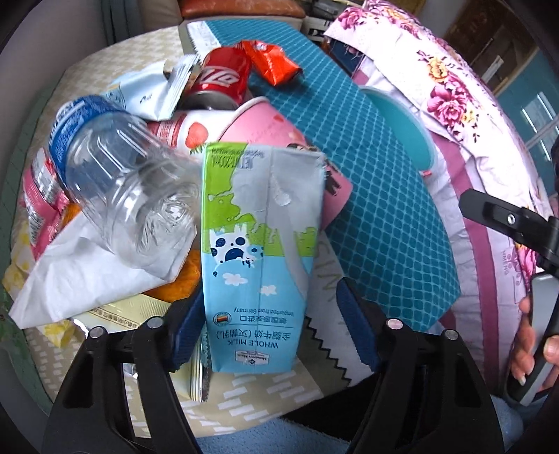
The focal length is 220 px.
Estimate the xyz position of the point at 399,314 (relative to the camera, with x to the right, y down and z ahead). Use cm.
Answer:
(11.0, 7.6, 15.3)

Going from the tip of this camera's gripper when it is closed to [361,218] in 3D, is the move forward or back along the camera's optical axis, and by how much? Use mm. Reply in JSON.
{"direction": "forward", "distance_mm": 56}

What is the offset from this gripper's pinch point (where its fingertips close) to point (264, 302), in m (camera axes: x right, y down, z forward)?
(-0.004, -0.001, -0.037)

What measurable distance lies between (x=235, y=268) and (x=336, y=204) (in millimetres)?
73

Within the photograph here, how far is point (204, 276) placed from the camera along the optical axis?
8.8cm

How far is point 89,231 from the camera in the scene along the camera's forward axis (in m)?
0.09

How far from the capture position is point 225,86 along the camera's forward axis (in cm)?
14.0

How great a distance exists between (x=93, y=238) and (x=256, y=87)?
231mm

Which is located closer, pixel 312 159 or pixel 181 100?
pixel 312 159

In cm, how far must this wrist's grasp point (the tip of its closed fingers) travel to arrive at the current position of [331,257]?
6.1

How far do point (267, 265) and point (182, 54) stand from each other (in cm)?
34.3

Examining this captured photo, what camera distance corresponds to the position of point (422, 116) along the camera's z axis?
0.40 m

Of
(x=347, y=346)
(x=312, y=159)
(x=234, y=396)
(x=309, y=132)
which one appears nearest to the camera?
(x=312, y=159)

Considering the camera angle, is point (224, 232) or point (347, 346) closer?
point (224, 232)

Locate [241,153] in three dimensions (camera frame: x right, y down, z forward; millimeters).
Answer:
(-12, -28, 77)

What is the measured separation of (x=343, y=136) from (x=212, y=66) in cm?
15.5

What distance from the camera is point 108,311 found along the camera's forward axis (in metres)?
0.09

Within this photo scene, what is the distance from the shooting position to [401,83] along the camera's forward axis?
425mm

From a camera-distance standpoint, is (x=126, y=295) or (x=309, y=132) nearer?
(x=126, y=295)

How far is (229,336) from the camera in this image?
9.7cm

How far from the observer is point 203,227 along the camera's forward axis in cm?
8.3

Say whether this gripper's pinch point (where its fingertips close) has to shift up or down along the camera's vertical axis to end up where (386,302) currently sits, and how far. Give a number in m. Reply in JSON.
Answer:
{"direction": "down", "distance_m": 0.031}

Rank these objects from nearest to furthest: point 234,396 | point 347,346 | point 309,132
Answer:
point 234,396, point 347,346, point 309,132

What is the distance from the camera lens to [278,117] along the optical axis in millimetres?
123

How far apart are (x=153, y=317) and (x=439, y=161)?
649 millimetres

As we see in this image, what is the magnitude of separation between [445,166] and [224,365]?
0.60 metres

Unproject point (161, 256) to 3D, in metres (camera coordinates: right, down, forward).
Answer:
(-0.062, 0.016, 0.108)
